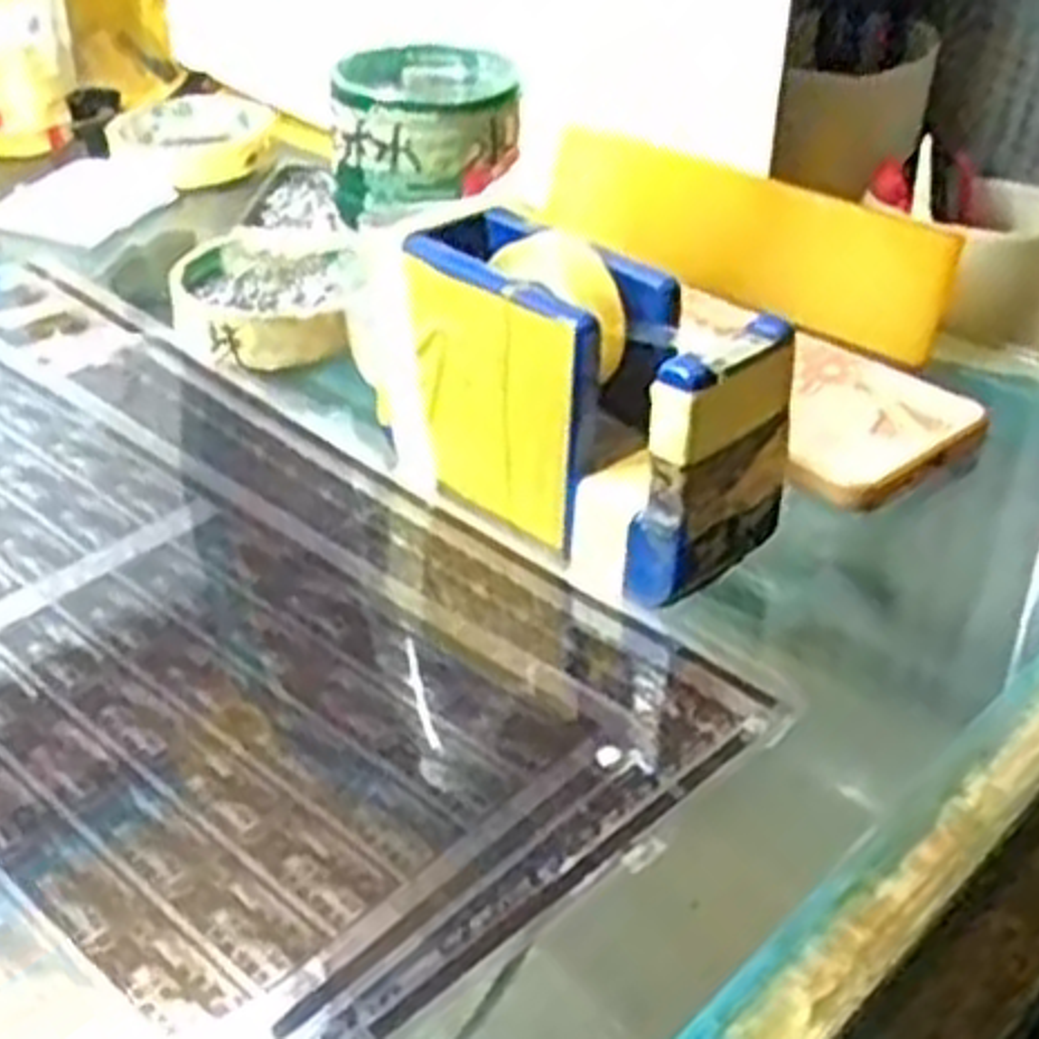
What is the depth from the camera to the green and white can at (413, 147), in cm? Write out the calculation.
Edges: (332, 135), (520, 135)
Actual span parallel to the image plane ~ 6.5 cm
Span in the image = 520 - 332 = 188 px
Focal length ~ 1390 px
Depth = focal length * actual span / span in the image = 1390 * 6.5 / 188 = 48.1 cm
